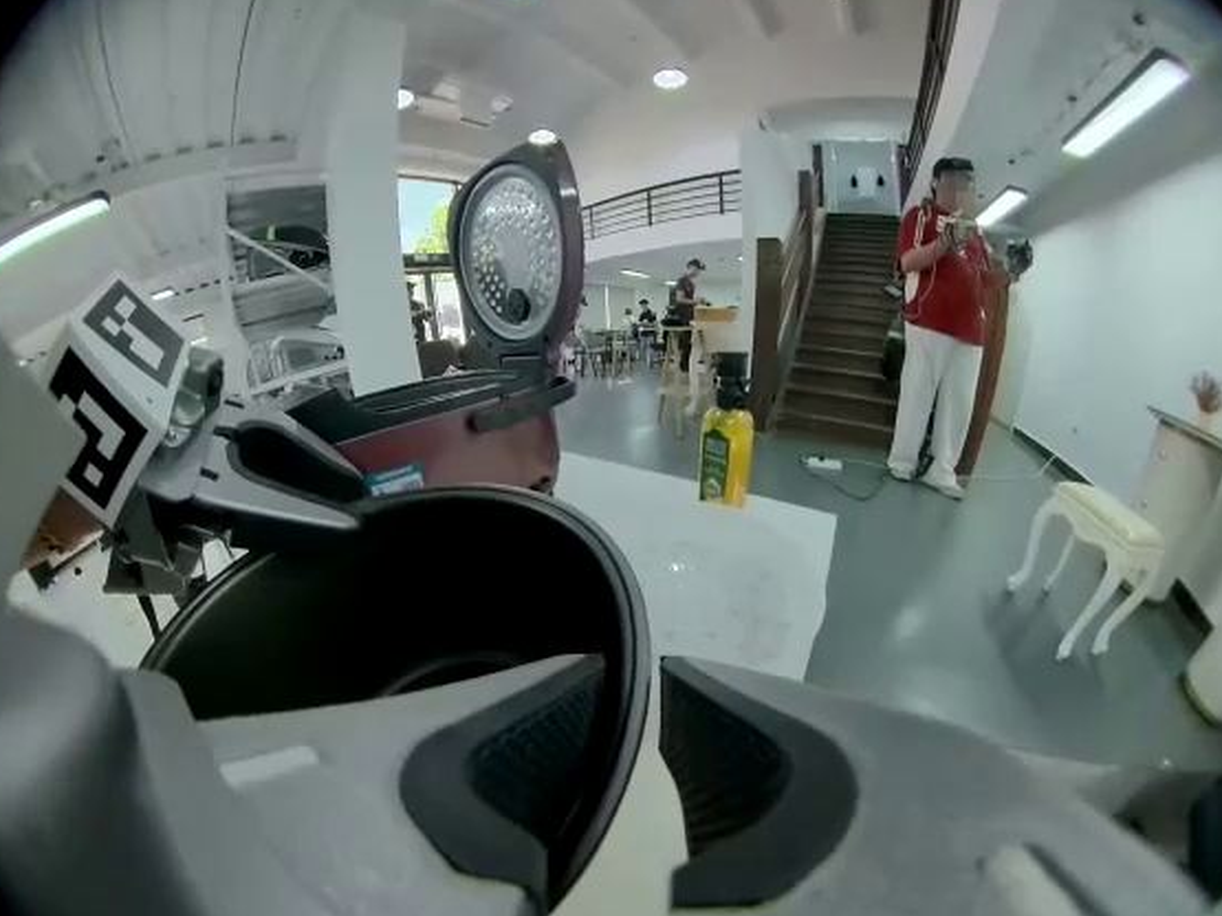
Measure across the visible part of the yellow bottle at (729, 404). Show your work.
True size ≈ 15.9 cm
Edges: (722, 500), (734, 353)
Size in the image = √((734 - 722)² + (500 - 353)²) = 147 px
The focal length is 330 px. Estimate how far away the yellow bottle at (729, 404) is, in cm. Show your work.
Depth = focal length · true size / size in the image = 330 · 15.9 / 147 = 35.7 cm
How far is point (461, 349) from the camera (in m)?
2.924
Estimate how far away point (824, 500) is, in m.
1.448
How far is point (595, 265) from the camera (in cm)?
574.0
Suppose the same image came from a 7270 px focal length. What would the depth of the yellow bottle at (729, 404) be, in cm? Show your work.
Depth = focal length · true size / size in the image = 7270 · 15.9 / 147 = 786.3 cm
